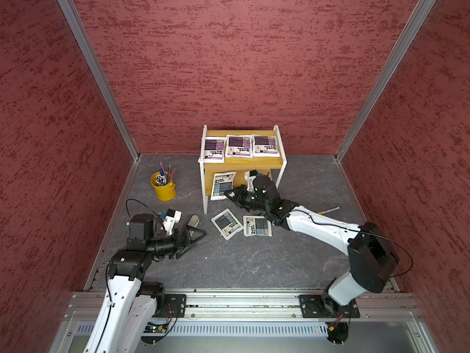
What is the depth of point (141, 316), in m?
0.579
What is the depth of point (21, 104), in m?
0.577
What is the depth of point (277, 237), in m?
0.922
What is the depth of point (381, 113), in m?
0.944
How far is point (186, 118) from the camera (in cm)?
108.3
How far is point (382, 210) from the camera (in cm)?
93.3
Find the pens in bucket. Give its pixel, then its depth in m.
(161, 179), 0.903 m
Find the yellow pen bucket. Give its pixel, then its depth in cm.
(167, 192), 99.7 cm
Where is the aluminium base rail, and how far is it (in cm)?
(201, 306), 76.6 cm
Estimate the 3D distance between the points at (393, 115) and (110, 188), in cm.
128.6
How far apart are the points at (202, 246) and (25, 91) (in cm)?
76.2
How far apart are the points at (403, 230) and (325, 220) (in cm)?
51.4
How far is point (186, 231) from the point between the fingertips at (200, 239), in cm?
9.4
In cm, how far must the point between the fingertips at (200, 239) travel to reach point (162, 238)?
13.0
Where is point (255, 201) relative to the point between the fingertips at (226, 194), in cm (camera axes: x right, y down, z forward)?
10.1, 1.4, -10.8
